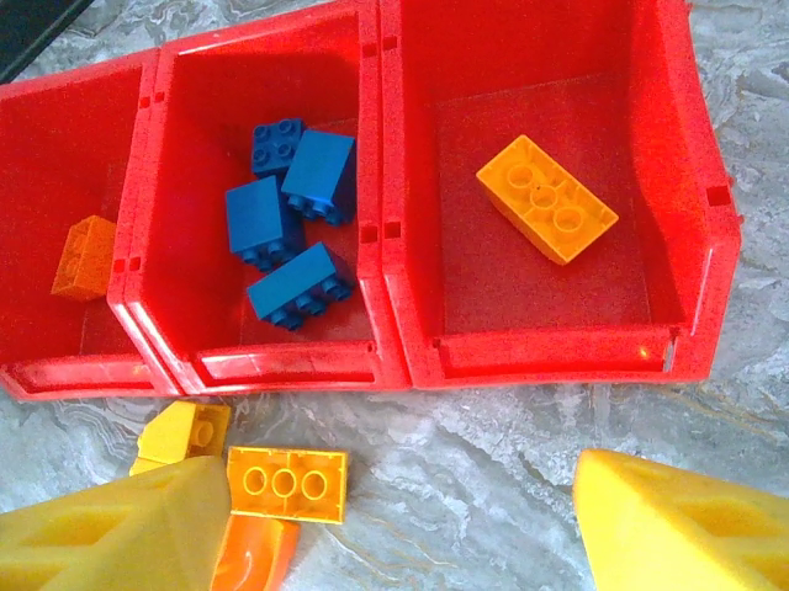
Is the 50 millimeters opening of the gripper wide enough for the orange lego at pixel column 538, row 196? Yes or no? yes
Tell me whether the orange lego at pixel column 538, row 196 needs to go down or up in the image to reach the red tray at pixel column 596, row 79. up
